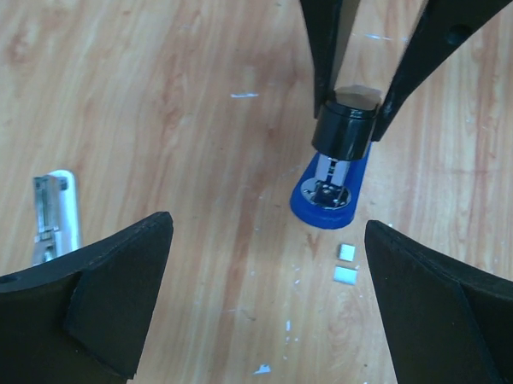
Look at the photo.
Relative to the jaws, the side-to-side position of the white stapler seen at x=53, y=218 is 19.4 centimeters left.
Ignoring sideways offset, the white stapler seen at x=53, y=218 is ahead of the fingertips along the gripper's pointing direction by 8.1 centimeters.
